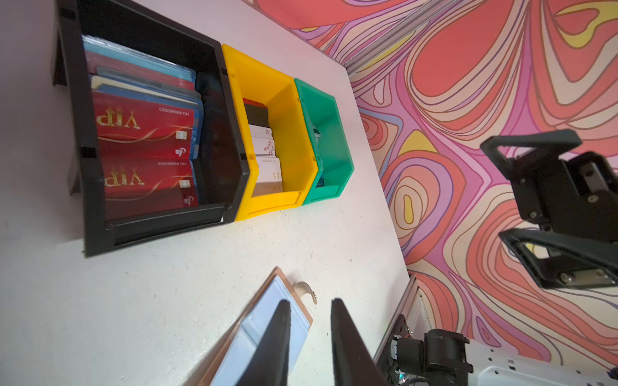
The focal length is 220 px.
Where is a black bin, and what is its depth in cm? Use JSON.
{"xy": [119, 20], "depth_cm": 18.1}
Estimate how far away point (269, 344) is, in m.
0.069
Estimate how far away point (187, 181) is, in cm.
24.1
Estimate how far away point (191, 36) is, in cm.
21.3
